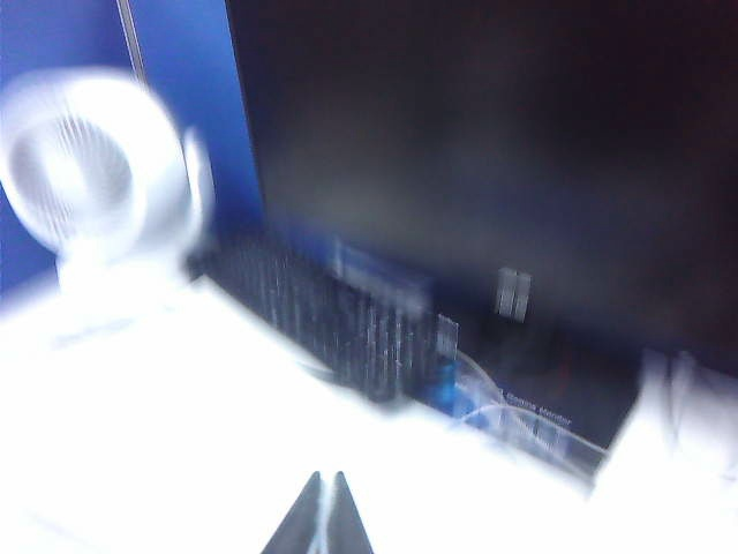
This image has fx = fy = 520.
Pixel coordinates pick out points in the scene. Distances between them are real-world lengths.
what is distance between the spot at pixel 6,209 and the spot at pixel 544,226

approx 672 millimetres

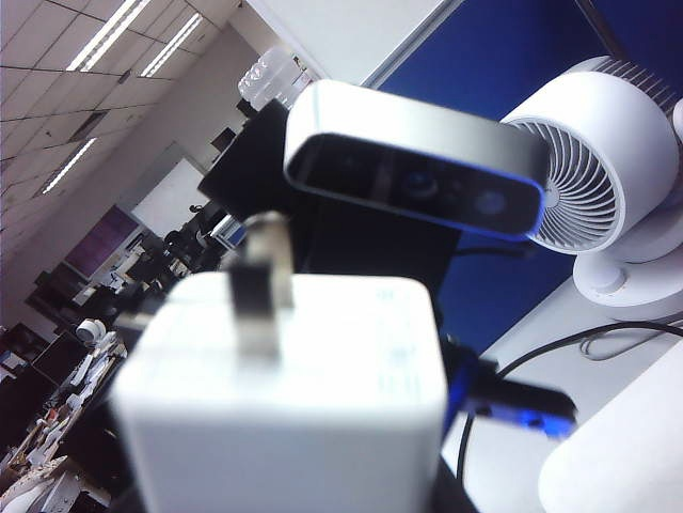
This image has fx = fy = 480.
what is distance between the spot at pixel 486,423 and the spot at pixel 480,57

approx 480 millimetres

